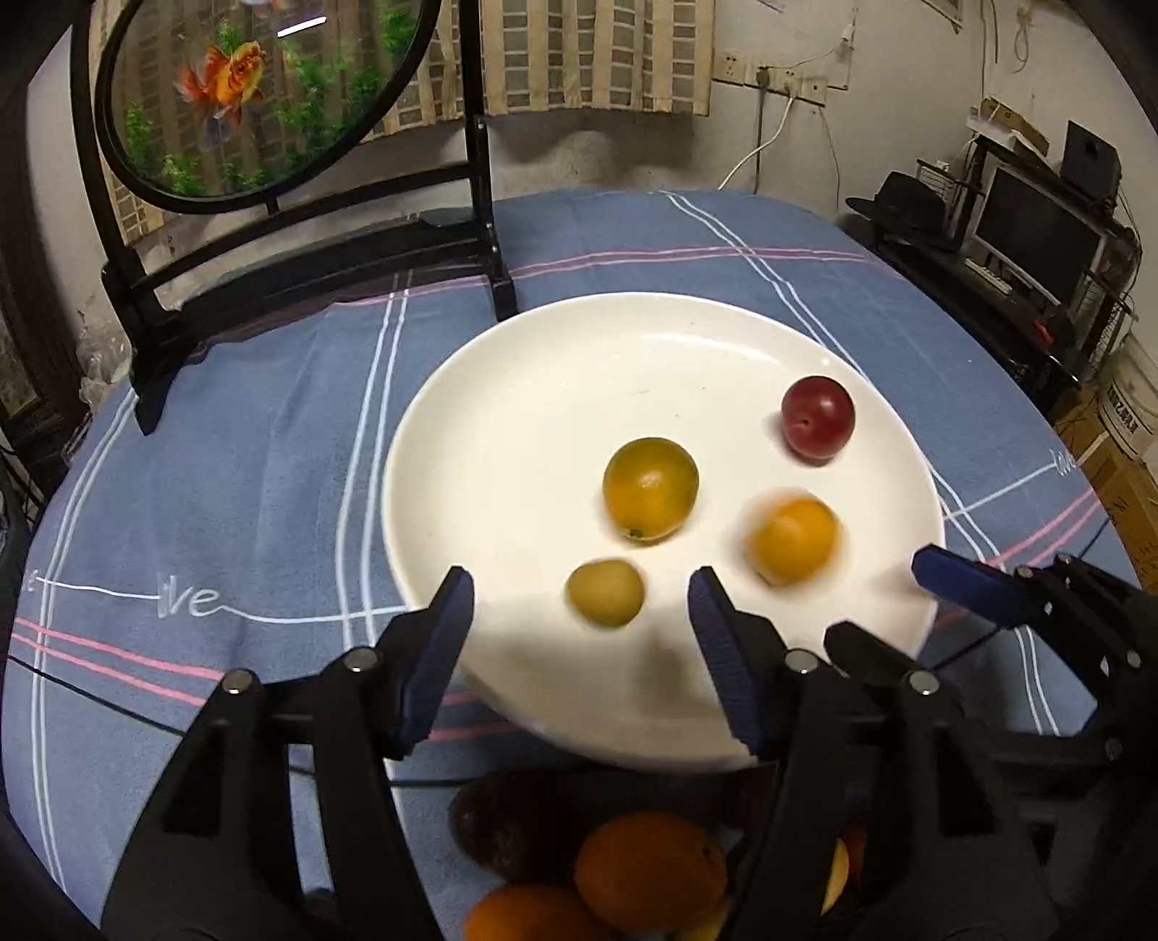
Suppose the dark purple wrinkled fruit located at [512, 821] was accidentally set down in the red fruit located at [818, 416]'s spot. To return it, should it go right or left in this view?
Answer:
left
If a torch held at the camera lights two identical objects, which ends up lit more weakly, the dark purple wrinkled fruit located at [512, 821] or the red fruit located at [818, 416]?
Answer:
the red fruit
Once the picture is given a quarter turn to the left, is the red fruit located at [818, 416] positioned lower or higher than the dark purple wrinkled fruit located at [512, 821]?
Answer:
higher
